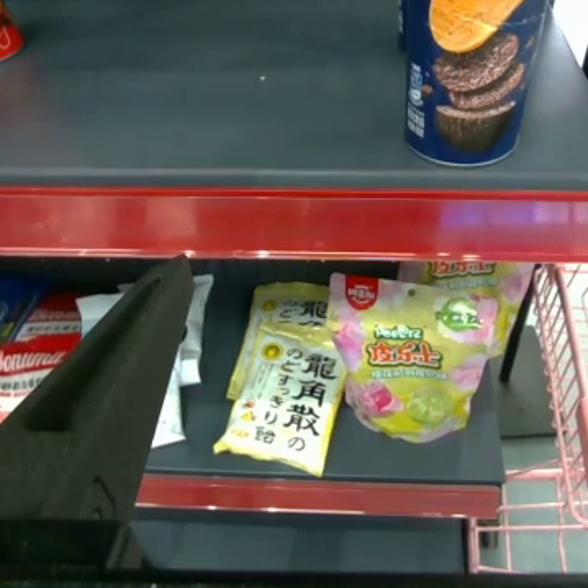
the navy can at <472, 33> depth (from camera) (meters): 0.243
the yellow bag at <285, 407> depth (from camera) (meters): 0.639
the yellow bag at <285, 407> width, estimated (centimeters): 12.2
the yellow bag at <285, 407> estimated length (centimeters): 17.3
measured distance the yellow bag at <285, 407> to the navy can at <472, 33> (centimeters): 48.7
